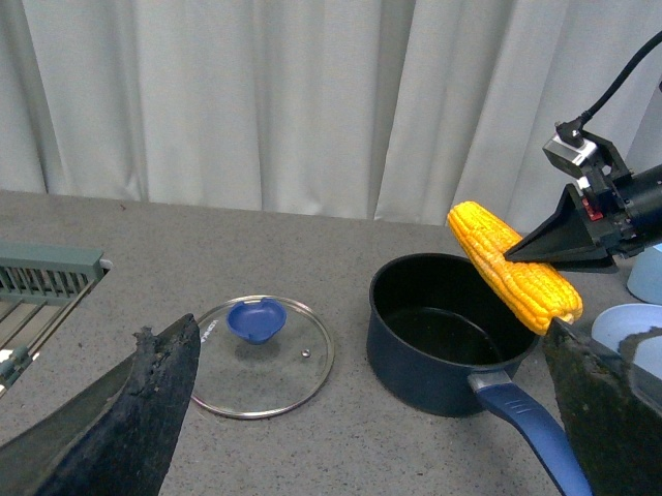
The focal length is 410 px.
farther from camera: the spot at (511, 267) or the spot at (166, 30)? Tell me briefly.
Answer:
The spot at (166, 30) is further.
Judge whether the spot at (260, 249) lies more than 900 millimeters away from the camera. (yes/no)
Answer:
No
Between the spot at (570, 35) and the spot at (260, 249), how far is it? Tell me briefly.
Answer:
Roughly 530 millimeters.
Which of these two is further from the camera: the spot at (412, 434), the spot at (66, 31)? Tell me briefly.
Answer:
Farther: the spot at (66, 31)
